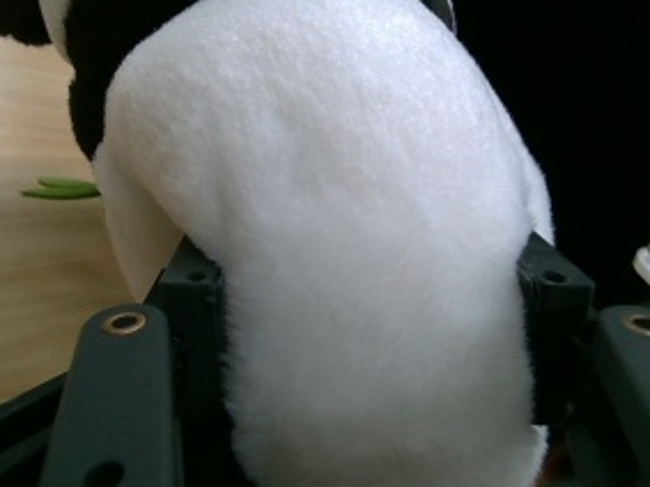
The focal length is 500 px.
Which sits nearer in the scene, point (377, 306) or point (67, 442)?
point (67, 442)

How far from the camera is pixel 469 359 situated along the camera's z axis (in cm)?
7.6

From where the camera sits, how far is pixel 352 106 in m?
0.080

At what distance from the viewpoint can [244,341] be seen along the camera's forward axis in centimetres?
7.9

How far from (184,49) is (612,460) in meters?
0.086

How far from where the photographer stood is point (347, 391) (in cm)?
7.5

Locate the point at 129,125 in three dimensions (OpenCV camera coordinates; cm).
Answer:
(-3.3, -2.0, 8.3)

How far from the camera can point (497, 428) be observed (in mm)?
78

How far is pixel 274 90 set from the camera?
0.264 ft

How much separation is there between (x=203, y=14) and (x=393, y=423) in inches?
2.91

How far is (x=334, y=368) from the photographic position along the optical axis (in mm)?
76

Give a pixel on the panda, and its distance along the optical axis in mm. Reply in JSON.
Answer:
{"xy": [331, 184], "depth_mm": 79}

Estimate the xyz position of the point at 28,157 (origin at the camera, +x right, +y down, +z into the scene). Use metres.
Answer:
(-0.152, -0.044, 0.246)

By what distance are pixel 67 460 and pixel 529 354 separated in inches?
2.54

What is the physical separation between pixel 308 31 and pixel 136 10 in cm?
4.2

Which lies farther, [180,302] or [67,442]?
[180,302]

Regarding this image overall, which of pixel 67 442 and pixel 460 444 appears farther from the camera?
pixel 460 444

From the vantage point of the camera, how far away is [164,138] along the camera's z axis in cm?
8.1
